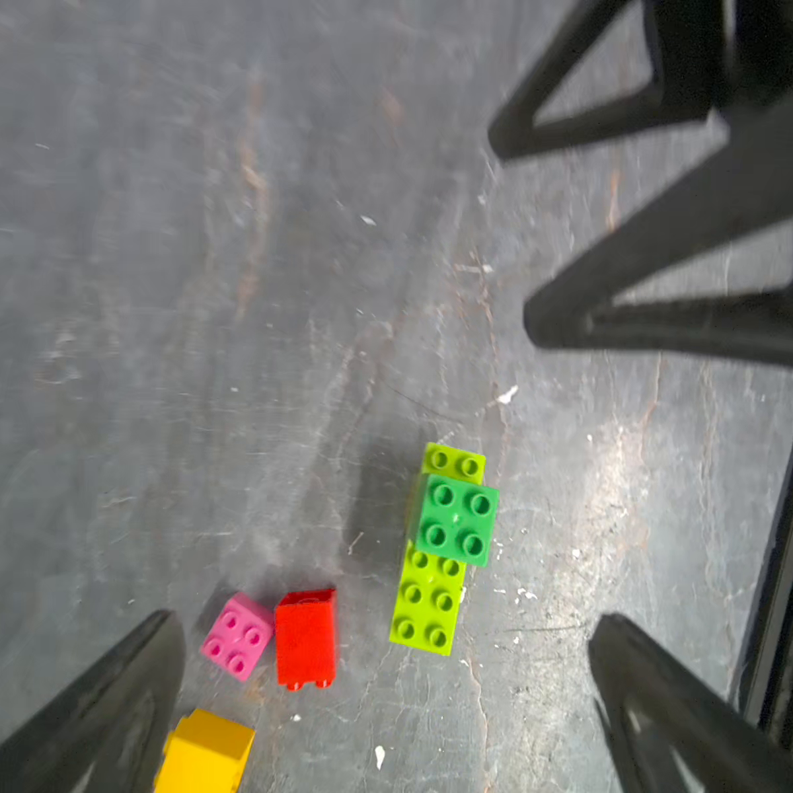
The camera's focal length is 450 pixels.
Prompt: does the gripper need to shift right to line up with the lime green brick seen at 431,587
Write 1 for yes and 0 for no.
Response: 1

Prompt: does the gripper need to shift right to line up with the yellow brick seen at 206,750
Write 1 for yes and 0 for no.
Response: 0

Prompt: How much farther forward along the gripper's axis is the yellow brick seen at 206,750 than the fingertips in inches? Tell me briefly.
Response: Around 2.8 in to go.

Prompt: gripper pushed 7 in where it points... still short of the lime green brick seen at 431,587? Write 1 for yes and 0 for no.
Response: 0

Prompt: The yellow brick seen at 206,750 - up or down from the gripper's centerline in the wrist image? Tell me briefly.
Response: Down, in the image.

